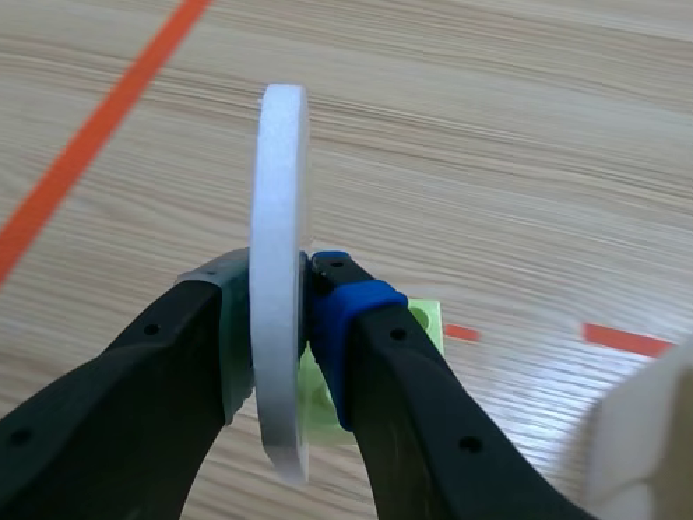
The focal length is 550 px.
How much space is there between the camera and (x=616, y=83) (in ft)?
1.128

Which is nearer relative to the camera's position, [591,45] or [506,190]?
[506,190]

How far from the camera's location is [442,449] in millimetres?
64

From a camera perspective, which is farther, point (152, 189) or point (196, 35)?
point (196, 35)

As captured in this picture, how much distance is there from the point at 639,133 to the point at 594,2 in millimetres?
135

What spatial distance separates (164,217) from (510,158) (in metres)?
0.190

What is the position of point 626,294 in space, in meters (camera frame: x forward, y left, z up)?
(0.259, -0.133, -0.016)

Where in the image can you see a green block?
(432, 312)

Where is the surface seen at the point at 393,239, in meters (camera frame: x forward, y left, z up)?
(0.273, -0.023, 0.010)

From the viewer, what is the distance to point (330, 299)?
10.4 centimetres

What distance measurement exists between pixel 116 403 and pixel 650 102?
0.361 m

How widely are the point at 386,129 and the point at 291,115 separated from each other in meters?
0.238

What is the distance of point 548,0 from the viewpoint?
1.286ft

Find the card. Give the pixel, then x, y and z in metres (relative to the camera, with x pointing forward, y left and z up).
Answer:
(281,259), at (0.084, 0.010, 0.000)

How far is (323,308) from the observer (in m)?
0.106

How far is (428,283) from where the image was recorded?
260 mm

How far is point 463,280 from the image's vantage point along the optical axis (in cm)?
26.1

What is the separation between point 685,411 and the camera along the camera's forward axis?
162 mm

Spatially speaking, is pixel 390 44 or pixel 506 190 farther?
pixel 390 44
